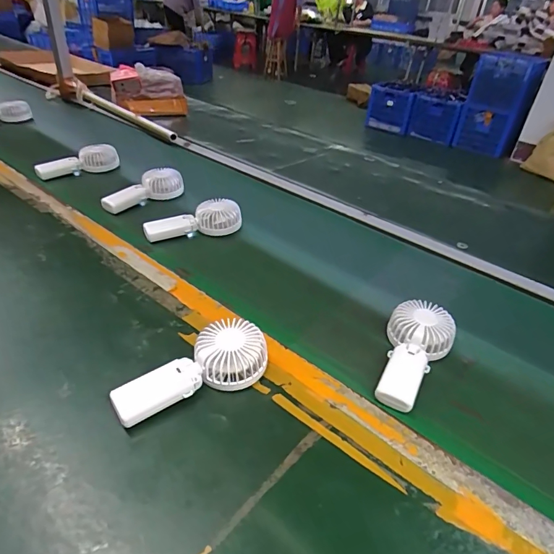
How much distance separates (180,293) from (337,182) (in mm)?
592

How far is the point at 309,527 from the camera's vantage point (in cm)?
37.2

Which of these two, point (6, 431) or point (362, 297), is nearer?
point (6, 431)

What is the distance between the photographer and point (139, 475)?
397 millimetres

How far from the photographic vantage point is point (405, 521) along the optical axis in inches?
15.00

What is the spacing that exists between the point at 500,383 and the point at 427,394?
0.108 m

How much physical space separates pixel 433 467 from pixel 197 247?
0.524 meters

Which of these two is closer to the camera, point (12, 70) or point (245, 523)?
point (245, 523)

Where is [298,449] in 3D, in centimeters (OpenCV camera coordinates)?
(2.3, 18.3, 43.3)

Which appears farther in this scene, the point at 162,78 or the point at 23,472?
the point at 162,78

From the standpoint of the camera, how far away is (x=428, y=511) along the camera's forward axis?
0.391m

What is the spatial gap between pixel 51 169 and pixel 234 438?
0.784 meters

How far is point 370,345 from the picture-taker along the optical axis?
578mm

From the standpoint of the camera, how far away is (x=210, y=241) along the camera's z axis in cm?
77.8

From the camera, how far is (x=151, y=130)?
3.898ft

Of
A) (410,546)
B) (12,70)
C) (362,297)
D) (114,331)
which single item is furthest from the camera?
(12,70)

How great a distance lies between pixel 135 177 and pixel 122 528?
86.4cm

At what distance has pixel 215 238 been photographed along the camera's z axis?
782 millimetres

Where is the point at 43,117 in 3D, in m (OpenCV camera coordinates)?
(-0.797, -0.544, 1.399)

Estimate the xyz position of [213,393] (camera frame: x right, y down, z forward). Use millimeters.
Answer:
(-74, 137, 480)

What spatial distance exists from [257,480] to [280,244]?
0.462 meters

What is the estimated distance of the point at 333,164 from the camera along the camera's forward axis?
3.754 ft

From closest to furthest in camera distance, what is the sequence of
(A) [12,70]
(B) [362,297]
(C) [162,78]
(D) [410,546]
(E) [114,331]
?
1. (D) [410,546]
2. (E) [114,331]
3. (B) [362,297]
4. (C) [162,78]
5. (A) [12,70]
